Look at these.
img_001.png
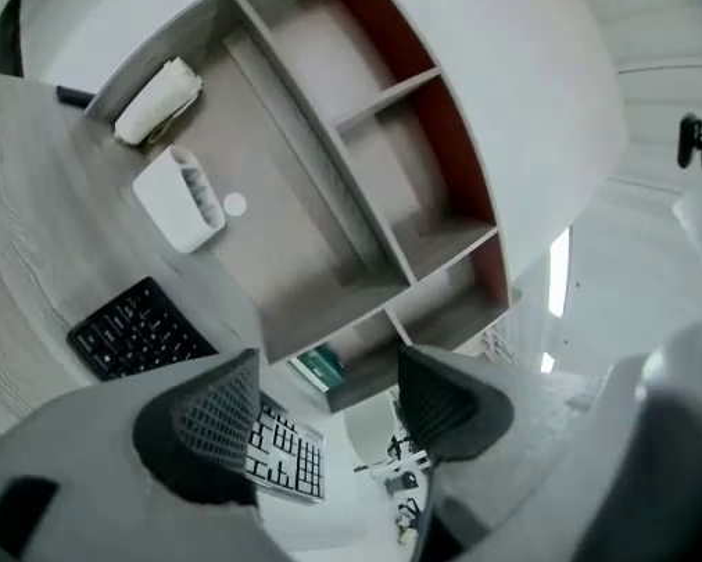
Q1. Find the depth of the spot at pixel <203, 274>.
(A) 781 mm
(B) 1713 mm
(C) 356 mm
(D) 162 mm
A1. C

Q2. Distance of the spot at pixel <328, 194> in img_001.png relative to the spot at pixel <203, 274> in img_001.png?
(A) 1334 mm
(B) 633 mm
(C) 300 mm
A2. C

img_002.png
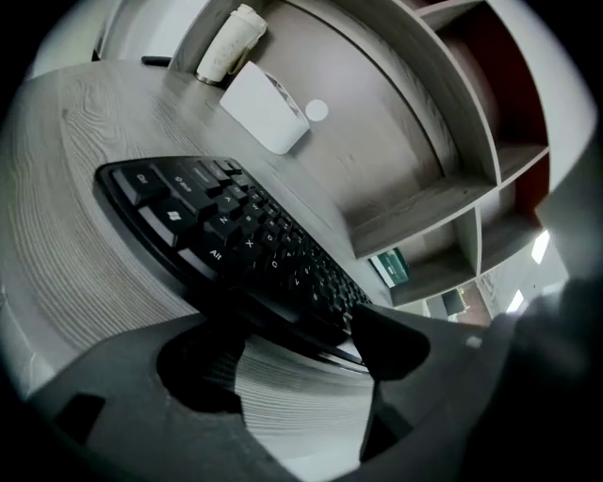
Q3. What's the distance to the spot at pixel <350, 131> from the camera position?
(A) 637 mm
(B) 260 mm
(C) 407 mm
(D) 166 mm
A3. B

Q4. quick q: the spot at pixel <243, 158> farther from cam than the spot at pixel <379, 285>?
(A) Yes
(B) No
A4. B

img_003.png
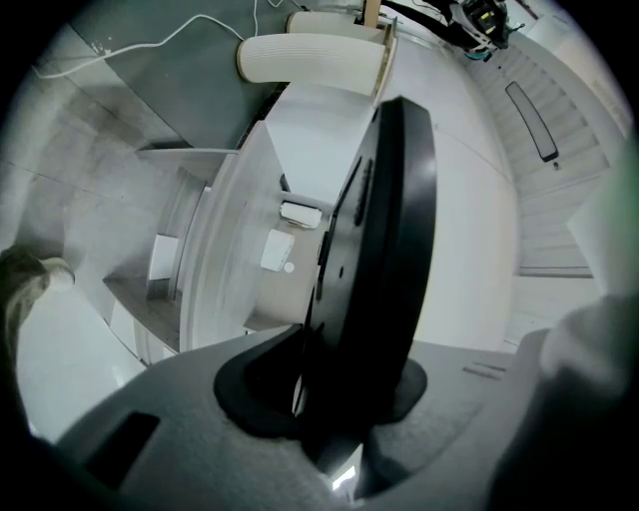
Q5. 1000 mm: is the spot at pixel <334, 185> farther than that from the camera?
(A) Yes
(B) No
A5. B

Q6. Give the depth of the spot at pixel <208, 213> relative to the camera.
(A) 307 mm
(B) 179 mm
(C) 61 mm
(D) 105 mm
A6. A

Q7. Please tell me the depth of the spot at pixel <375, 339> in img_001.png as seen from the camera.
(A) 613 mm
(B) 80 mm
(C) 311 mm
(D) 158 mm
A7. A

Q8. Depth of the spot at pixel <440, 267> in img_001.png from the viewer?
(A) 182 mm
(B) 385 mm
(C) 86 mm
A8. B

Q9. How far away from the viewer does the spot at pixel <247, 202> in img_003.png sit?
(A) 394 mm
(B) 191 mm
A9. A

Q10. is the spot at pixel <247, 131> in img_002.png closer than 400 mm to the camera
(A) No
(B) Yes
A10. B

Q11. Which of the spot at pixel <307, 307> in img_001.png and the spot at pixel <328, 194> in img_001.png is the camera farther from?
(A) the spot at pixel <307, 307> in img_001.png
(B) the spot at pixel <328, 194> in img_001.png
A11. A

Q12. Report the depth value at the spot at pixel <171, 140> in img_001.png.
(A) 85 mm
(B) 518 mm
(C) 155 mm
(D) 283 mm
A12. D

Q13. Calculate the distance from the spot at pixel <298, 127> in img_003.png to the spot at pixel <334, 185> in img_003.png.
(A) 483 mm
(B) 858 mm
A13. A

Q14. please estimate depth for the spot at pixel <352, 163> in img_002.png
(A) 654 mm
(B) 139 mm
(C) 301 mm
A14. C

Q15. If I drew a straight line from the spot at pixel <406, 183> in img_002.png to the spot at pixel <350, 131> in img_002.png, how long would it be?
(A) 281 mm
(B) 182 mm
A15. B

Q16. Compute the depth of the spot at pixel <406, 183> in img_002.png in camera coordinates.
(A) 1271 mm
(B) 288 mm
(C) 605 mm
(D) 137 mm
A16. B

